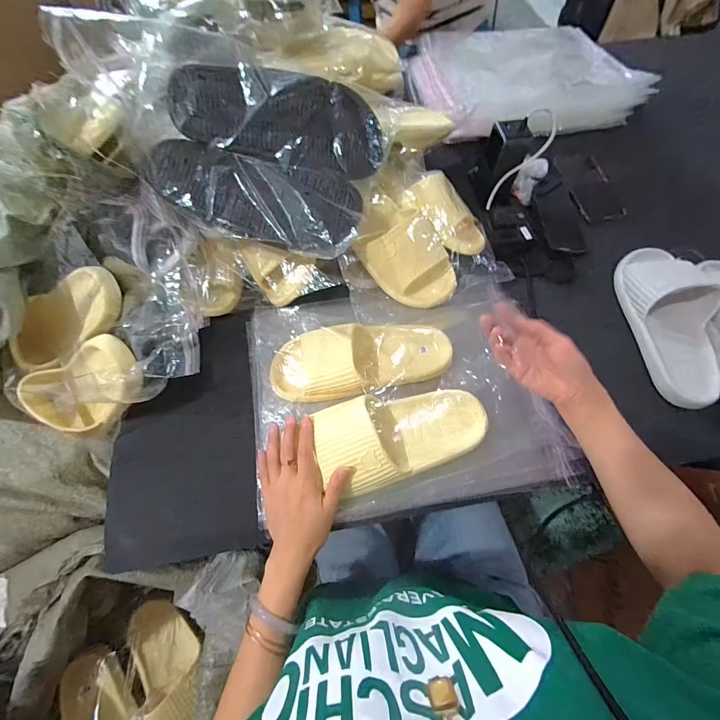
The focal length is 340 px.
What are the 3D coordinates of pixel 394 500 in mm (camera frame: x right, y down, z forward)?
(43, 171, 420)

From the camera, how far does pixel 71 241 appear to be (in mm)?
396

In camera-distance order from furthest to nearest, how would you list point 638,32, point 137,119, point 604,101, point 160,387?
1. point 638,32
2. point 604,101
3. point 137,119
4. point 160,387

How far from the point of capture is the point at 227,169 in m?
0.44

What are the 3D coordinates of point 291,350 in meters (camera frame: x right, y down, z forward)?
(-0.090, -0.012, 0.455)

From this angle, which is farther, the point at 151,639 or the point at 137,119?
the point at 151,639

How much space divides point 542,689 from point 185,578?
43.6cm

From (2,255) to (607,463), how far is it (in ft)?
2.41

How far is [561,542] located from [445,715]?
0.87 meters

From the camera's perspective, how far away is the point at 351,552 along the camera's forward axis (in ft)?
1.89

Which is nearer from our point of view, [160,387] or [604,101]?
[160,387]

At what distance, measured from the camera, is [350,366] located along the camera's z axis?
0.42 m

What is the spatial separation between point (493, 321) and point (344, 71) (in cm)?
43.0

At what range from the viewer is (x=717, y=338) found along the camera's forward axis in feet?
1.63

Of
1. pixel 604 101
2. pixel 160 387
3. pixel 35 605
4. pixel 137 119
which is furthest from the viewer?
pixel 604 101

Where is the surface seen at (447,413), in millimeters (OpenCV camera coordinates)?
(115, 70, 450)

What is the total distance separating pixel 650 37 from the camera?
1.16 m

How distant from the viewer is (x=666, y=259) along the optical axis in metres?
0.56

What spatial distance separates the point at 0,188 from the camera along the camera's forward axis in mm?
427

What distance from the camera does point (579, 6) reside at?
3.922 feet

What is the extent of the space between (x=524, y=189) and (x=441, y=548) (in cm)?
64.9

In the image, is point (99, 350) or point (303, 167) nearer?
point (99, 350)

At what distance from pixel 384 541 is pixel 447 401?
12.53 inches
